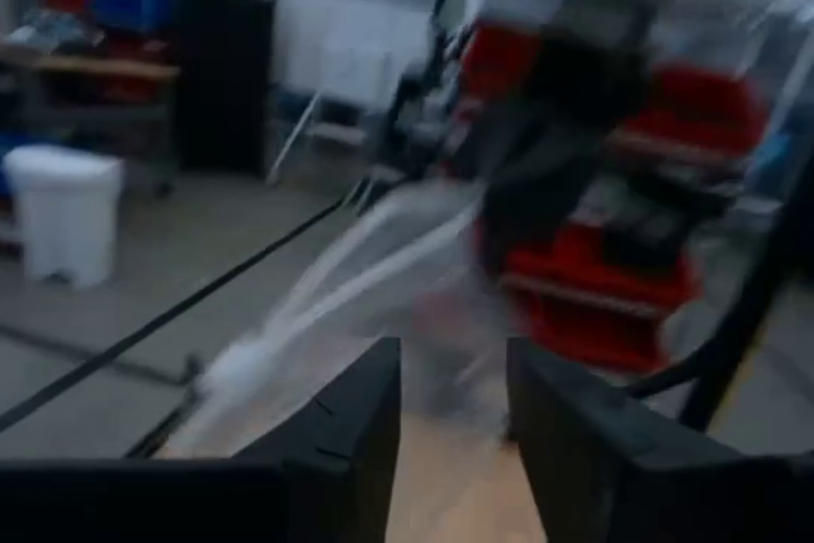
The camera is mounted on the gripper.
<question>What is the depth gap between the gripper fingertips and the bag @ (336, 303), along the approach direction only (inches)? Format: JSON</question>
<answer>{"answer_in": 1.6}</answer>
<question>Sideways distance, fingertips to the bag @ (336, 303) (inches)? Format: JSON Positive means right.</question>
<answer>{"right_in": -1.3}</answer>
